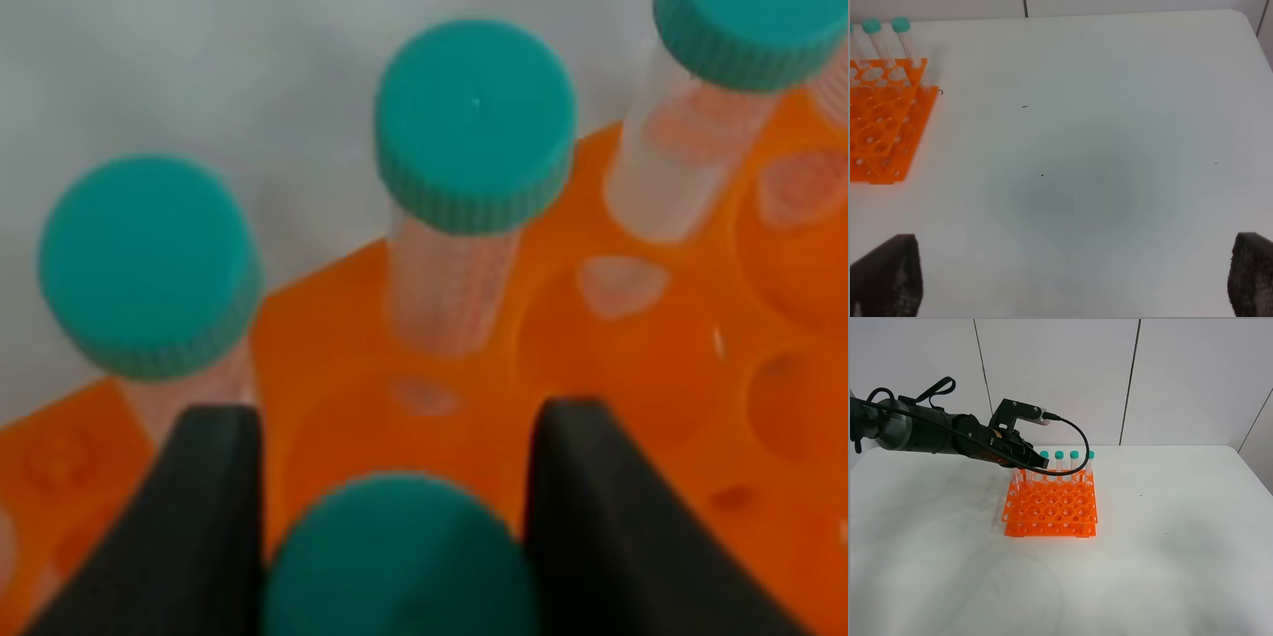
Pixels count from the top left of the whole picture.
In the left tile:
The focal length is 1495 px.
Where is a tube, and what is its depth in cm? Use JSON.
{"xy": [398, 612], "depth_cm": 10.4}
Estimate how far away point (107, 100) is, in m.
0.30
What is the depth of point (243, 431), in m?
0.11
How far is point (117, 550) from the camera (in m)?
0.10
